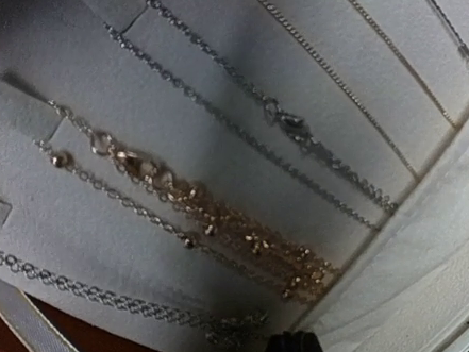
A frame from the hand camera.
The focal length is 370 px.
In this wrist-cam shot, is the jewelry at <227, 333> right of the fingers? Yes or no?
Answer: no
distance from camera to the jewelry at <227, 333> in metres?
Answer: about 0.088 m
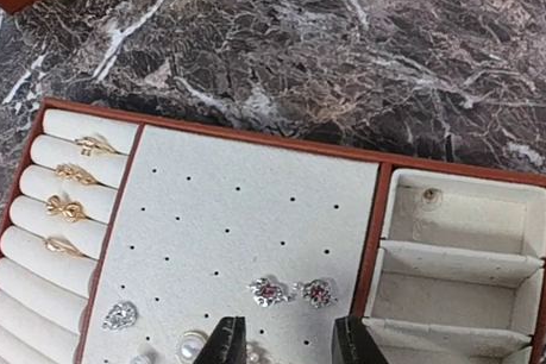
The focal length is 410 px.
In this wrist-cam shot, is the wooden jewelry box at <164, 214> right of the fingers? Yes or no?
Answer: no
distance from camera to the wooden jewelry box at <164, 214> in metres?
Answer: about 0.135 m
